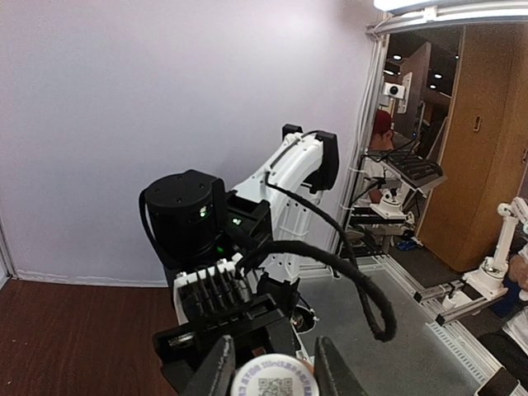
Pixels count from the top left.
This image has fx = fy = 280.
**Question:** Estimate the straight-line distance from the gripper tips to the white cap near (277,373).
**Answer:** Close to 1.2 cm.

